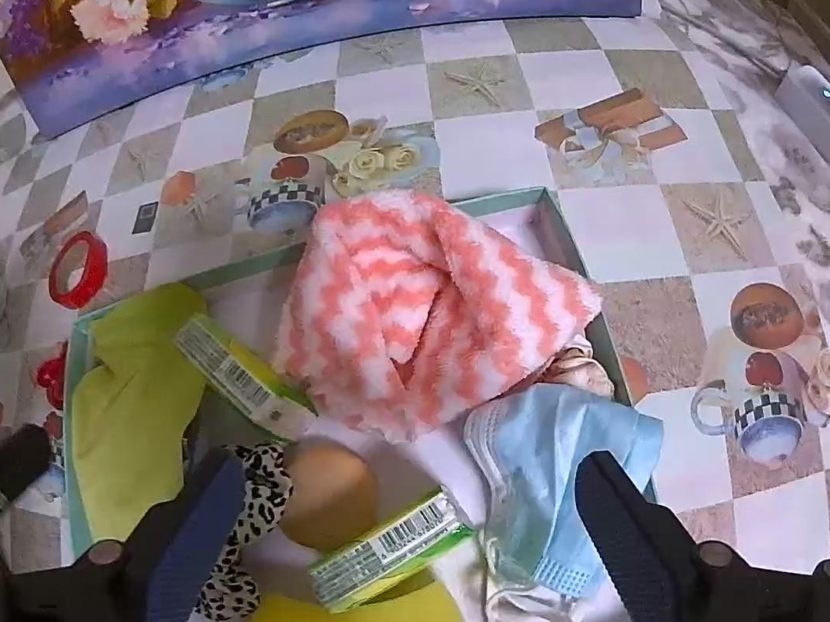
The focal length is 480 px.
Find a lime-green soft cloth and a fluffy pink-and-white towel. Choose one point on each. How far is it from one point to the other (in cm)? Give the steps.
Lime-green soft cloth: at (134, 407), depth ≈ 21.9 cm
Fluffy pink-and-white towel: at (416, 312), depth ≈ 21.4 cm
Difference in the image plane ≈ 15.4 cm
Depth difference = 21.9 − 21.4 = 0.5 cm
Straight-line distance = √(difference in the image plane² + depth difference²) = √(15.4² + 0.5²) = 15.4 cm
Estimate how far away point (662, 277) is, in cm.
23.2
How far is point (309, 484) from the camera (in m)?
0.204
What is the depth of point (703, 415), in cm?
20.3
